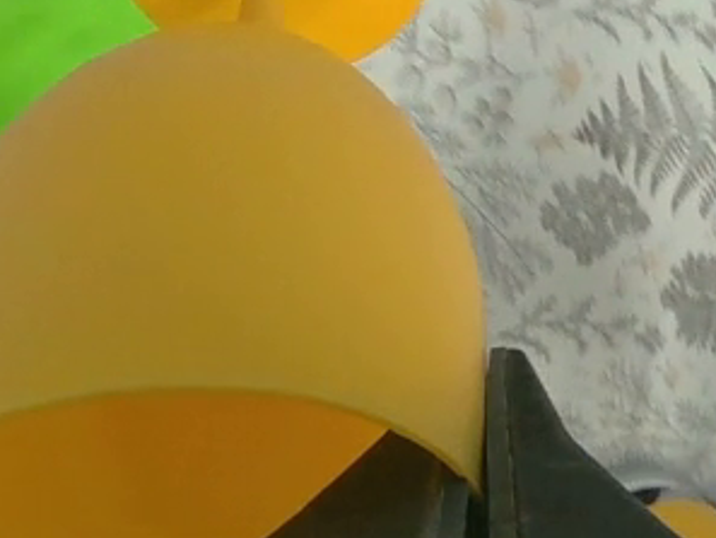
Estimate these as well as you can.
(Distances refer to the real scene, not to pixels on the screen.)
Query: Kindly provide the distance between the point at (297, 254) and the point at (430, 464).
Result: About 2.6cm.
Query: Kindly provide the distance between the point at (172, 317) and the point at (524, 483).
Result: About 3.6cm.
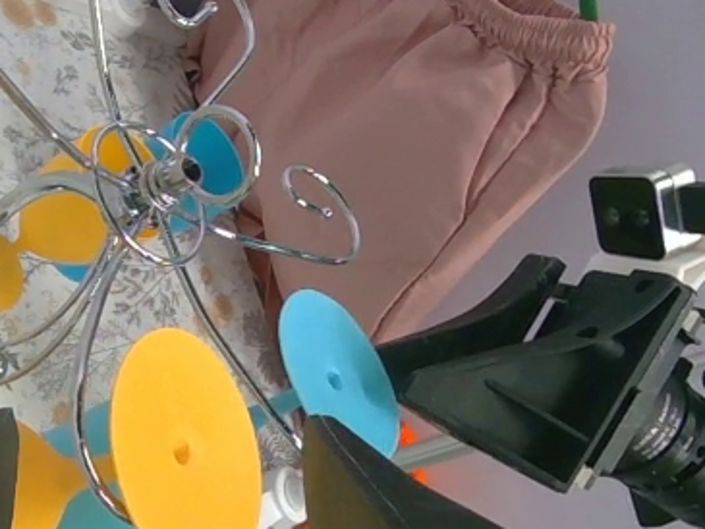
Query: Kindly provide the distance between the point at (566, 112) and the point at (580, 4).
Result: About 8.4cm.
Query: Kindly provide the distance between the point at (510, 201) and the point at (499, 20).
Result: About 13.9cm.
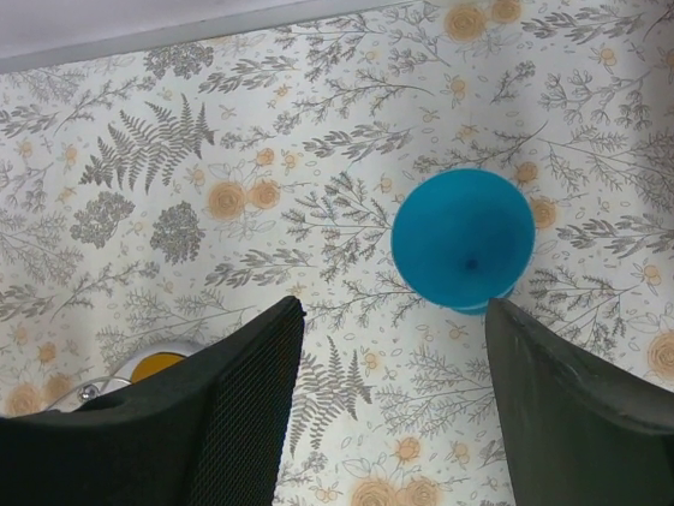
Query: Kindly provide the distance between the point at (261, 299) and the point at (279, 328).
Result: About 38.6cm.
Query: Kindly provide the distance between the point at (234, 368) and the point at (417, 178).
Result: About 40.6cm.
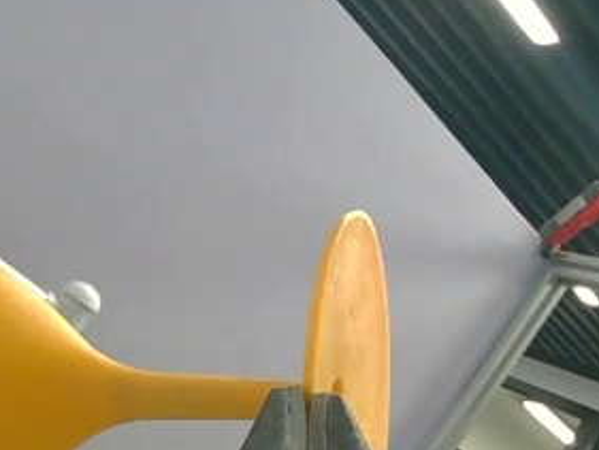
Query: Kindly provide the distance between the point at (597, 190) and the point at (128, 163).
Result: About 63.9cm.
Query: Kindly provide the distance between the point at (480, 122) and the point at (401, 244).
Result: About 345.2cm.
